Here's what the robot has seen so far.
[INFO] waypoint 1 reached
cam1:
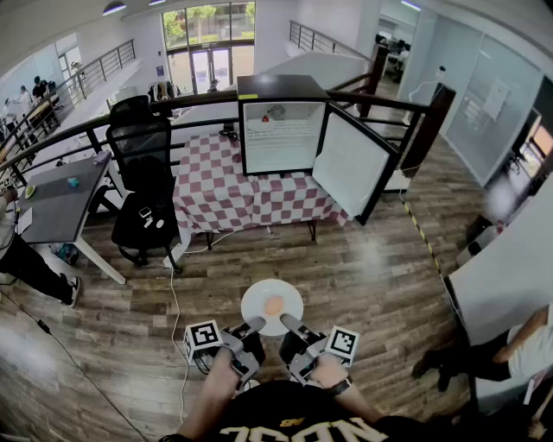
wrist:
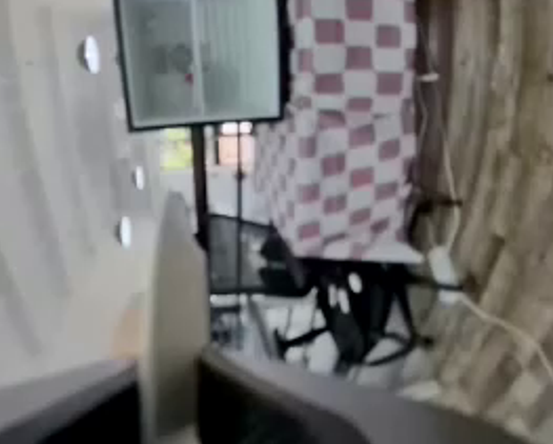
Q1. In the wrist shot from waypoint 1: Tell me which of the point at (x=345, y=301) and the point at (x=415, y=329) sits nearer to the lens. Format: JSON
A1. {"value": "point at (x=345, y=301)"}

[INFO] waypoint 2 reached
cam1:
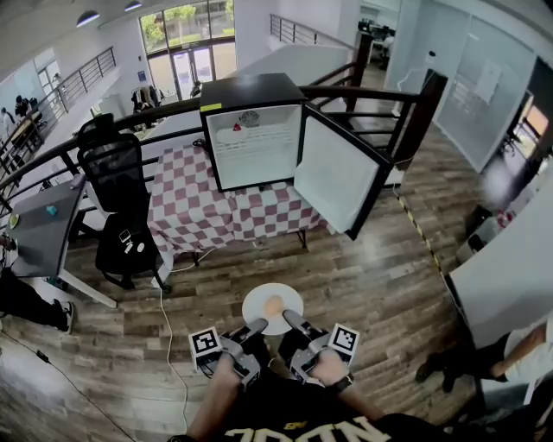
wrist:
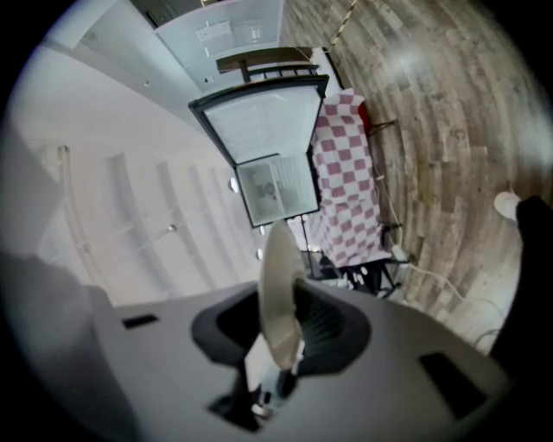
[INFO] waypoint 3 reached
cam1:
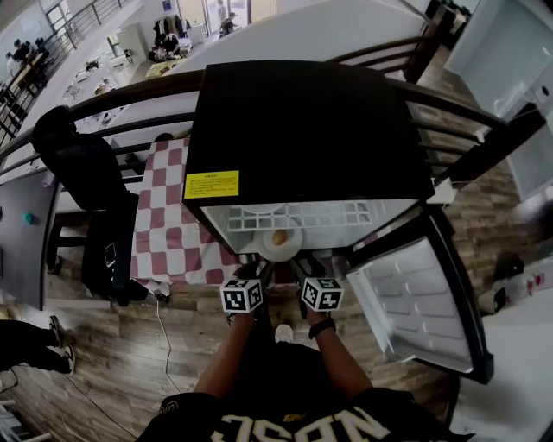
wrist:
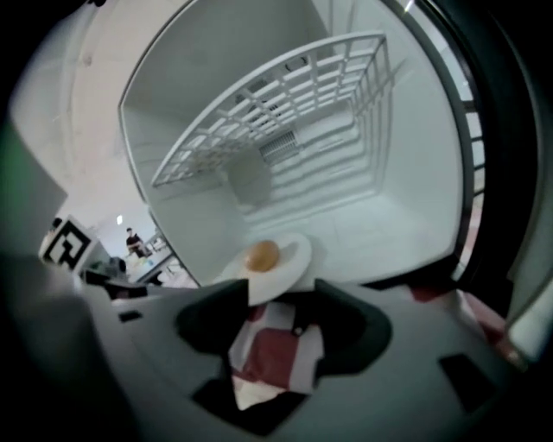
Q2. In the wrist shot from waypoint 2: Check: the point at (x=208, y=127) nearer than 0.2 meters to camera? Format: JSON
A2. {"value": false}

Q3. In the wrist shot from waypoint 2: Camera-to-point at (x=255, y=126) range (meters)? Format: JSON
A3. {"value_m": 0.44}

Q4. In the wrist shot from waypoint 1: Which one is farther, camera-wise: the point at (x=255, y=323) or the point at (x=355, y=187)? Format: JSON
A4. {"value": "point at (x=255, y=323)"}

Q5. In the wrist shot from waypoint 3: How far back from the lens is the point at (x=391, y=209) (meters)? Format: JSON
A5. {"value_m": 0.17}

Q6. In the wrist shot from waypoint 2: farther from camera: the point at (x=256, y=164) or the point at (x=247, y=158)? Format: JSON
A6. {"value": "point at (x=256, y=164)"}

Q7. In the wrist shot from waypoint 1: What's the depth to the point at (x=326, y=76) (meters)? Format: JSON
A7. {"value_m": 0.79}

